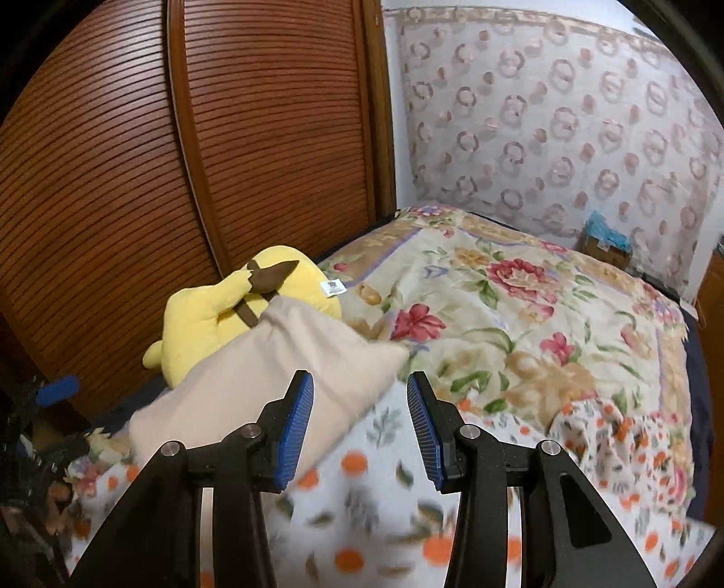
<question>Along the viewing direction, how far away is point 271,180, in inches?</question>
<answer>The camera is 30.9 inches from point 271,180.</answer>
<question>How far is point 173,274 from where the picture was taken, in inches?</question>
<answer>I'd say 25.6 inches.</answer>
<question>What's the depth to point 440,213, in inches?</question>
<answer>42.2 inches or so.</answer>
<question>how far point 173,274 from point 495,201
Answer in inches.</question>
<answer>Just about 68.0 inches.</answer>
